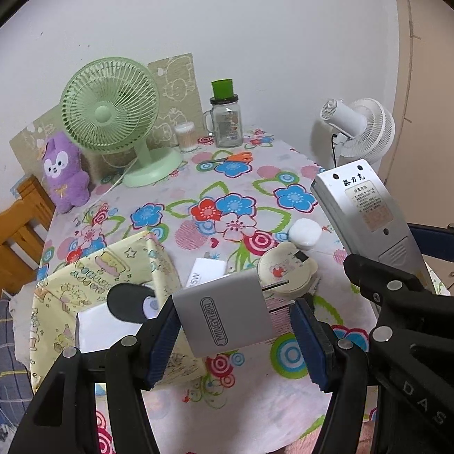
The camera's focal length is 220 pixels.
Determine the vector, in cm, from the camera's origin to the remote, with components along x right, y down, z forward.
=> (7.4, -2.0, 10.8)
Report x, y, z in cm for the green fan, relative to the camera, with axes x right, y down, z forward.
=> (-22.4, -25.1, 28.0)
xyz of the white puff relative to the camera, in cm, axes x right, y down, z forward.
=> (10.5, -2.2, 30.9)
